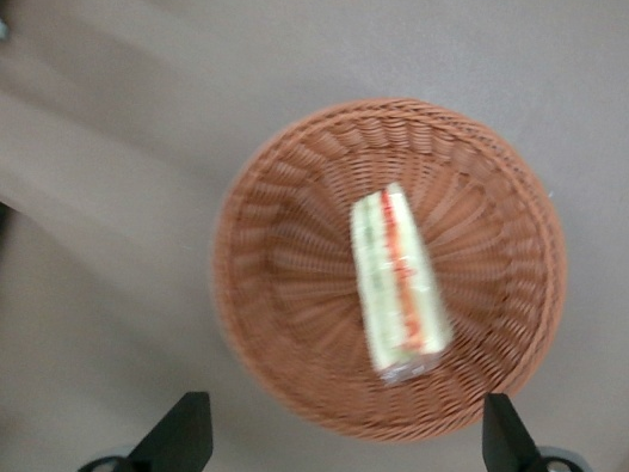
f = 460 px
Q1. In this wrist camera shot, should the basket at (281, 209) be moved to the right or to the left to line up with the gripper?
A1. Right.

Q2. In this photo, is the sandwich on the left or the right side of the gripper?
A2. Right.

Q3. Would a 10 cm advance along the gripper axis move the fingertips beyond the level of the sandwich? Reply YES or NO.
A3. NO.

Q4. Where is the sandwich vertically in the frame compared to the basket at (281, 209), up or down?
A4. Down.

